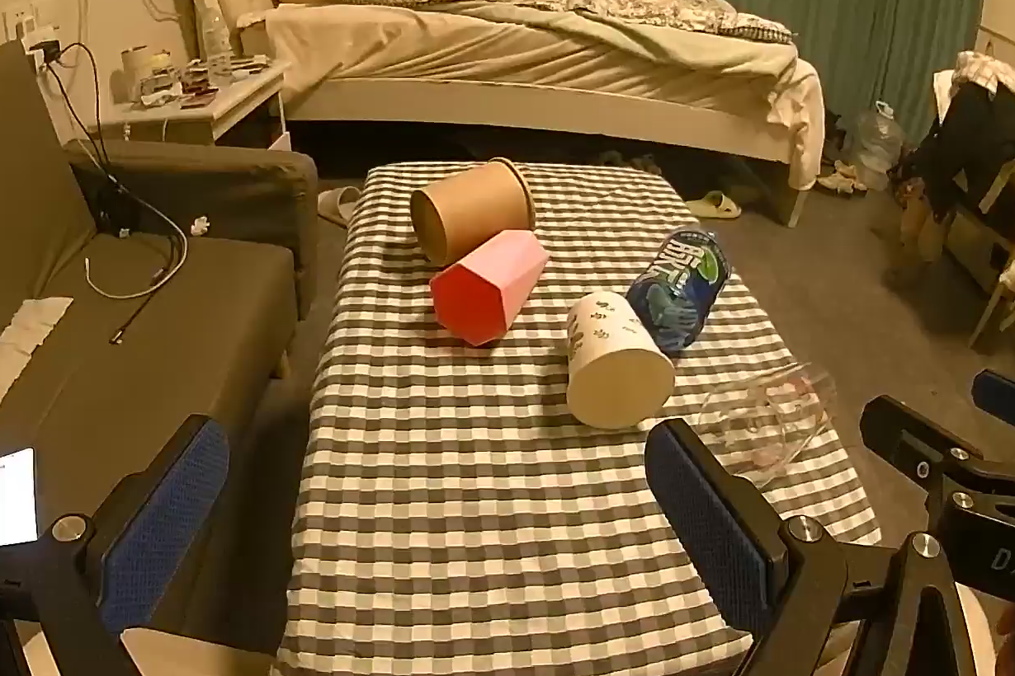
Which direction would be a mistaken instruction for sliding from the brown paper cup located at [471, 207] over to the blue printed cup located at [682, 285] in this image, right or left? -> left
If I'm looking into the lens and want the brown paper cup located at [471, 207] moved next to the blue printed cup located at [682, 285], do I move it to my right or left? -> left
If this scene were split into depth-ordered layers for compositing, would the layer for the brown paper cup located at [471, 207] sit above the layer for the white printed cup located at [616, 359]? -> no
